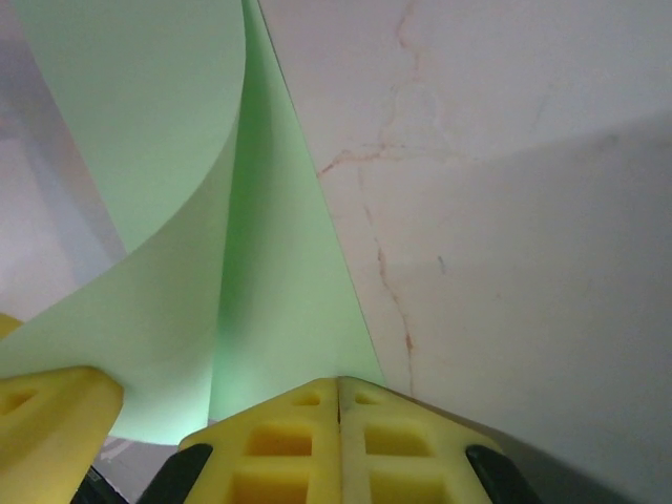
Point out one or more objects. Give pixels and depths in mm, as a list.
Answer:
- paper (264, 273): 96 mm

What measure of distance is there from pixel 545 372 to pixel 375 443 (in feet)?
0.10

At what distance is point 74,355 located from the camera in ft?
0.28

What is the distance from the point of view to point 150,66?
9.6cm

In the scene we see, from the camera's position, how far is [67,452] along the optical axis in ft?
0.28

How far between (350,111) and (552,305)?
0.04m

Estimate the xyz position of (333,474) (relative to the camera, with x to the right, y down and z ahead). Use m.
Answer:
(0.000, 0.031, 0.057)

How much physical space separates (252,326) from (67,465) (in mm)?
48

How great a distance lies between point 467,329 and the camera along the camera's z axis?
66mm

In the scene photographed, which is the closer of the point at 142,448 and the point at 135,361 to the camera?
the point at 135,361

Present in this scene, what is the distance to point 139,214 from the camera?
0.13m

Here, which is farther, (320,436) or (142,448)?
(142,448)

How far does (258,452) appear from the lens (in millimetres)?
70

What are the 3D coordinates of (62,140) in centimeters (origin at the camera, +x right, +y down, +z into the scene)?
(-10.0, -4.1, 15.0)

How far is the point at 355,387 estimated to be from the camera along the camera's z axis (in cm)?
8.4

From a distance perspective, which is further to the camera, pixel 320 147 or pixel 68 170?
pixel 68 170

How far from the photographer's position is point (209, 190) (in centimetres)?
8.1

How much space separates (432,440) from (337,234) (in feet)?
0.13
